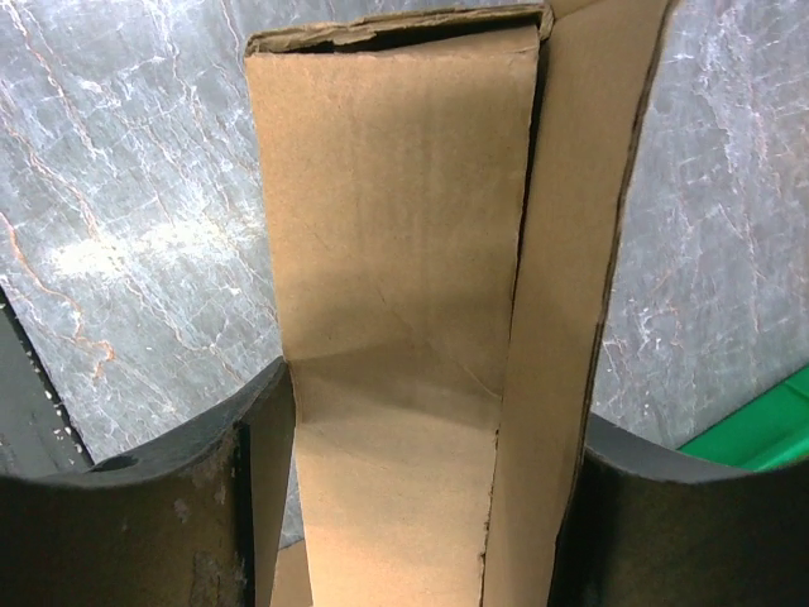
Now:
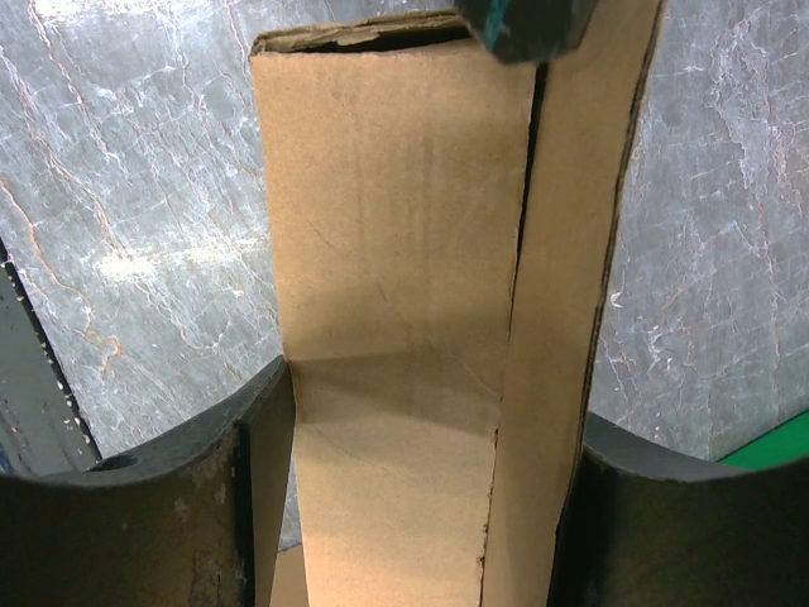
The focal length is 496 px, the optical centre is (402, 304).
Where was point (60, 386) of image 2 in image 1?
[48, 395]
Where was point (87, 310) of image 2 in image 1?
[76, 315]
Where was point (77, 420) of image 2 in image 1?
[68, 429]
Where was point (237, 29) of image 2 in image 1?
[230, 17]
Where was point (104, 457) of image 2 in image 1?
[98, 463]
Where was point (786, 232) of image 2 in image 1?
[766, 213]
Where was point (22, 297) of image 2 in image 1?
[3, 304]
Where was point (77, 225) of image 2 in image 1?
[62, 226]
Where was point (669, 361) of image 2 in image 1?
[658, 341]
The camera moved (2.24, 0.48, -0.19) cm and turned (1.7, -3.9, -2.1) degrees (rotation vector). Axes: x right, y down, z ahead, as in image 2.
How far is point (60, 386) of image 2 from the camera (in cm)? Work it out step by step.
Same point in image 1: (48, 395)
Lens distortion: small
Without the rotation = (48, 395) rotated by (-1.7, 3.9, 2.1) degrees = (92, 394)
Shift in x = 92 - 60 = 32 px
Pixels from centre = 92 - 402 = -310 px
Depth = (focal length * move right - pixels from centre * move ahead) / shift = (496 * 2.24 - (-310) * (-0.19)) / 32 = (1111.04 - 58.9) / 32 = 1052.14 / 32 = 32.9 cm
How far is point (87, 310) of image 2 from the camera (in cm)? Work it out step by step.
Same point in image 1: (76, 315)
Lens distortion: small
Without the rotation = (76, 315) rotated by (-1.7, 3.9, 2.1) degrees = (122, 318)
Shift in x = 122 - 87 = 35 px
Pixels from centre = 122 - 402 = -280 px
Depth = (focal length * move right - pixels from centre * move ahead) / shift = (496 * 2.24 - (-280) * (-0.19)) / 35 = (1111.04 - 53.2) / 35 = 1057.84 / 35 = 30.2 cm
